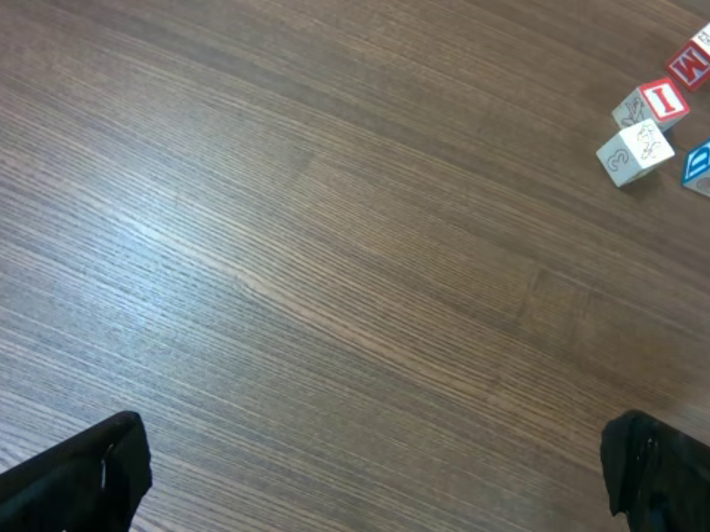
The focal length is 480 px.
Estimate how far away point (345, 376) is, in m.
0.273
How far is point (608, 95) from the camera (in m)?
0.365
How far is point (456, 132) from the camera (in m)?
0.333
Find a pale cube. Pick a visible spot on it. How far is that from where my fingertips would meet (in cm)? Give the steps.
Where the fingertips would meet: at (378, 436), depth ≈ 9.5 cm
Pale cube: at (635, 152), depth ≈ 31.5 cm
Forward = object depth - fingertip depth = 31.5 - 9.5 = 22.0 cm
Right of the fingertips ≈ 16.7 cm
Down from the fingertips ≈ -10.9 cm
Total distance = √(forward² + right² + down²) = √(22.0² + 16.7² + (-10.9)²) = 29.7 cm
